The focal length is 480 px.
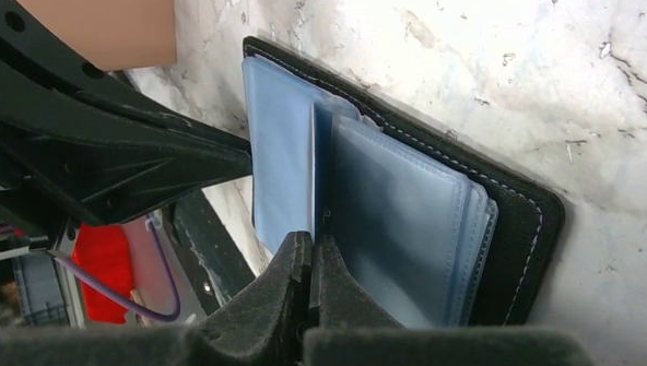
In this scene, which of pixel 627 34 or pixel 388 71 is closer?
pixel 627 34

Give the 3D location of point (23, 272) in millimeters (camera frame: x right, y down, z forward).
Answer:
(-1486, 444, 2354)

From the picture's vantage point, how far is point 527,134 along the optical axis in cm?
10.8

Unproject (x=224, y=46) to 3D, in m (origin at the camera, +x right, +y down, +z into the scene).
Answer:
(-0.052, -0.072, 0.251)

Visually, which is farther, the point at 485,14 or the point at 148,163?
the point at 148,163

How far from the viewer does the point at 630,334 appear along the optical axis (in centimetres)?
9.7

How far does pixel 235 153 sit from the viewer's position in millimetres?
225

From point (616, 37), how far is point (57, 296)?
2689 millimetres

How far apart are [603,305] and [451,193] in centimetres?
4.3

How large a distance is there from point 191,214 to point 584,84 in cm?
33.2

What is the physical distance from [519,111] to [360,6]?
0.066 m

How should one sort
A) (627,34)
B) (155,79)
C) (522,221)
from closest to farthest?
1. (627,34)
2. (522,221)
3. (155,79)

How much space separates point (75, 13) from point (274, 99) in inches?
6.80

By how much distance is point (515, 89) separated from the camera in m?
0.108

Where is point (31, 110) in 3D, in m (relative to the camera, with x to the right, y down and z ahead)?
(-0.109, -0.027, 0.178)

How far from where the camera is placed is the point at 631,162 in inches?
3.54

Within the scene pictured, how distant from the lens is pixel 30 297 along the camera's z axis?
7.569 ft

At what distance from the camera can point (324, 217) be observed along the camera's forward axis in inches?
7.06

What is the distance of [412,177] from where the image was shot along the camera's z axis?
0.134 m

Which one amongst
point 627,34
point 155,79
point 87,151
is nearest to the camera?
point 627,34

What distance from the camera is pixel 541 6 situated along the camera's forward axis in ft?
0.324

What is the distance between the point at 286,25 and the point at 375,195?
0.084 meters
